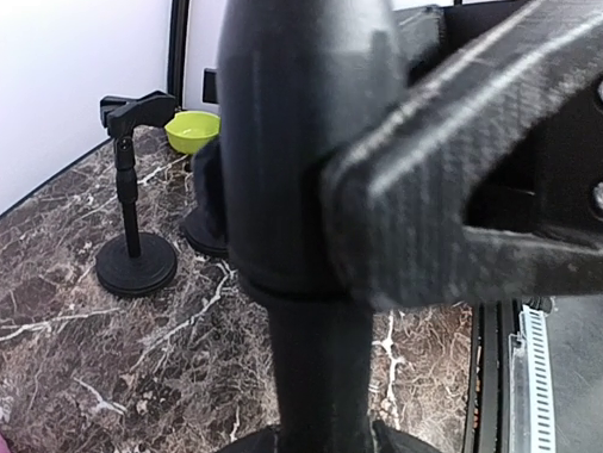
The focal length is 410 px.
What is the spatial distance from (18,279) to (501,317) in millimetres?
669

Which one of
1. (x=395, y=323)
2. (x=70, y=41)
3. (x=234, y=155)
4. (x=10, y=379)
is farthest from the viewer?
(x=70, y=41)

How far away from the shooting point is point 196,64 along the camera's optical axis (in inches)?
35.51

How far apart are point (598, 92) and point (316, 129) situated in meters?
0.059

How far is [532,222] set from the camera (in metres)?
0.079

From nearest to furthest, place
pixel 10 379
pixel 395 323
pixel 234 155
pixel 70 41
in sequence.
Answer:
pixel 234 155
pixel 10 379
pixel 395 323
pixel 70 41

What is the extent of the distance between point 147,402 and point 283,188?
40.1cm

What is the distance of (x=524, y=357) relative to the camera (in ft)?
1.574

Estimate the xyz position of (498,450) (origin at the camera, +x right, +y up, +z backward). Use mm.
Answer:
(220, -253, -377)

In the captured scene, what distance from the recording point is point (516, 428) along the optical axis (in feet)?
1.290

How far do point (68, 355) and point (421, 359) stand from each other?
410 mm

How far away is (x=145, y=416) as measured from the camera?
1.171 feet

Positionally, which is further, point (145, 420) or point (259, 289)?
point (145, 420)

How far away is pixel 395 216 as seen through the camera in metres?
0.047

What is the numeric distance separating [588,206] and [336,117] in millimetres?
60

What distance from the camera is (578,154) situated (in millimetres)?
68

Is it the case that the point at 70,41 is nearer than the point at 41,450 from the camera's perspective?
No

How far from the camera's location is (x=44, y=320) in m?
0.412

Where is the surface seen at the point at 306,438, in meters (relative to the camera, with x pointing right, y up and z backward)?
(0.001, -0.037, -0.065)

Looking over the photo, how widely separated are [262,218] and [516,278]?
42mm

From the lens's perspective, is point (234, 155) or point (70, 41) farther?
point (70, 41)

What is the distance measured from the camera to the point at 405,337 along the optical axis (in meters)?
0.488

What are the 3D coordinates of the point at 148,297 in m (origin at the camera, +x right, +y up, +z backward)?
(-0.187, -0.086, -0.472)
